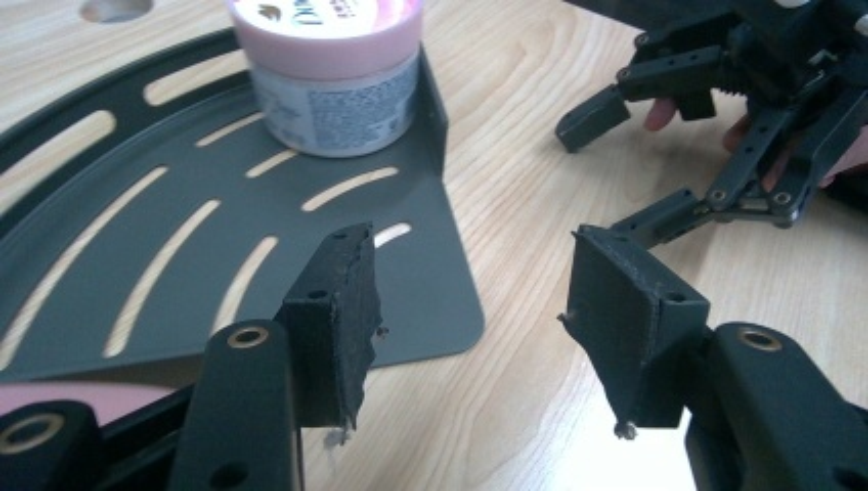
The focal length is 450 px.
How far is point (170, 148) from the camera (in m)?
0.246
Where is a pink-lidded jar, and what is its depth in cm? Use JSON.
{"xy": [330, 48], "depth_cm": 19.6}
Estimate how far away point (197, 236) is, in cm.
21.3
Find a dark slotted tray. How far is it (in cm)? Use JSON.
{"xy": [152, 228], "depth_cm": 21.4}
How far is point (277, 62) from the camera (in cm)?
20.4
